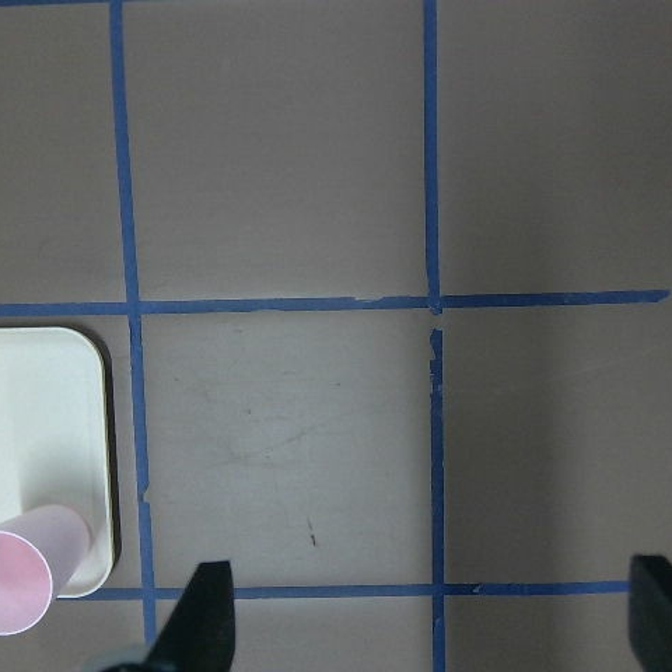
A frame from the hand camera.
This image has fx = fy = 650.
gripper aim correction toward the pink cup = left: 28.5 cm and down: 14.8 cm
